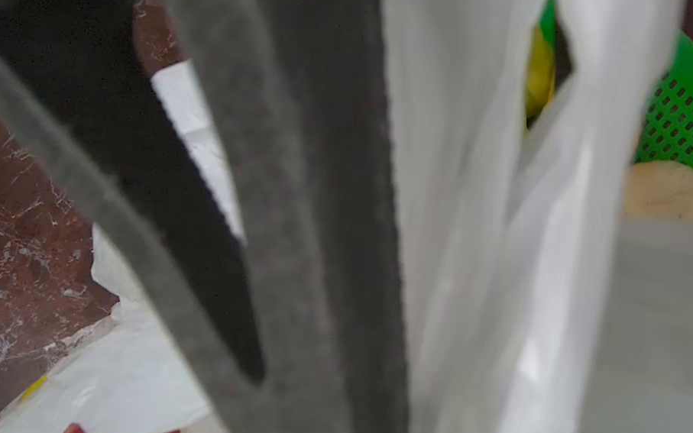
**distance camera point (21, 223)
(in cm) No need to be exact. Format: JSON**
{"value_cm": 40}

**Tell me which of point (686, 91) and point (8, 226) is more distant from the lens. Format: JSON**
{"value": "point (8, 226)"}

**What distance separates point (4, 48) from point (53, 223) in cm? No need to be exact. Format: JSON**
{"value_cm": 38}

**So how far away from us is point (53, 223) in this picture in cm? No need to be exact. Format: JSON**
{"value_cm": 39}

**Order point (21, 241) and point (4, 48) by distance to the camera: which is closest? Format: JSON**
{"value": "point (4, 48)"}

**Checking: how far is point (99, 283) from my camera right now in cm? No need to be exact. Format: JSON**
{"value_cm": 37}

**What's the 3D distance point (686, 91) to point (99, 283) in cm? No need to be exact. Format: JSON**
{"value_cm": 41}

